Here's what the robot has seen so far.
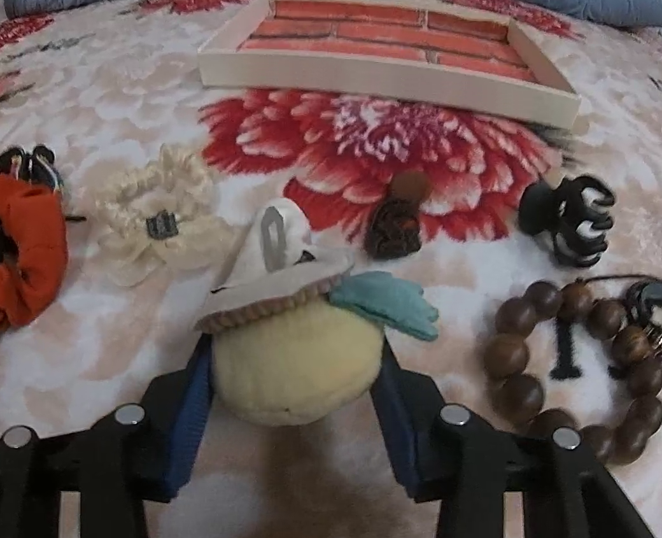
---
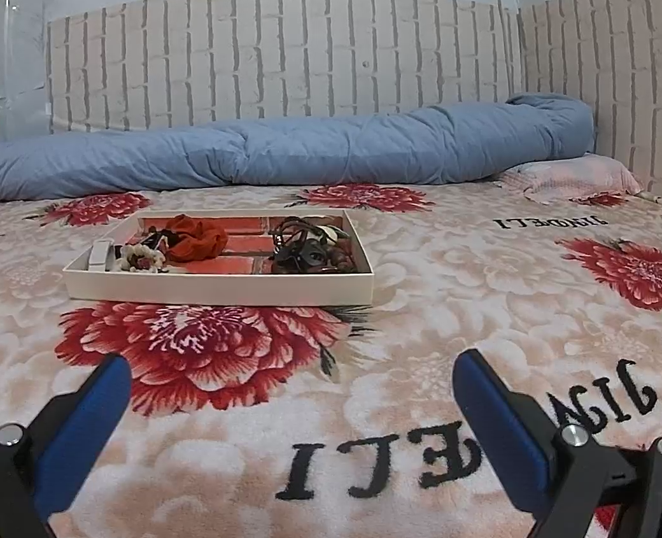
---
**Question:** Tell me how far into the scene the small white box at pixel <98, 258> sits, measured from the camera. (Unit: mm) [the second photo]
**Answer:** It's about 390 mm away.

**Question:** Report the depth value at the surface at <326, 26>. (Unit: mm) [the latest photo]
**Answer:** It's about 1156 mm away.

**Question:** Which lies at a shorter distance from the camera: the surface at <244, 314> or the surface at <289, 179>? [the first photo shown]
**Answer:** The surface at <244, 314> is the nearer one.

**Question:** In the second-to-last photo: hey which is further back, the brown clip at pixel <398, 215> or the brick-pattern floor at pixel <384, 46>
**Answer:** The farther one is the brick-pattern floor.

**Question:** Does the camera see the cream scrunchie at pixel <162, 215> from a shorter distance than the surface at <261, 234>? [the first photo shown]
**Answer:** No.

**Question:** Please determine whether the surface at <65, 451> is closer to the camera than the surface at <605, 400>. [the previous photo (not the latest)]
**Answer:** Yes.

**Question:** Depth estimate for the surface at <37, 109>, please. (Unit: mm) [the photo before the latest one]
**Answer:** The surface at <37, 109> sits about 296 mm away.

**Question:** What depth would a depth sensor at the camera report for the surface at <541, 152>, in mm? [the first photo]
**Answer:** Roughly 260 mm.

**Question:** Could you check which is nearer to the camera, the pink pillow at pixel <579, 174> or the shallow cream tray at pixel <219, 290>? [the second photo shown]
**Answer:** The shallow cream tray, it seems.

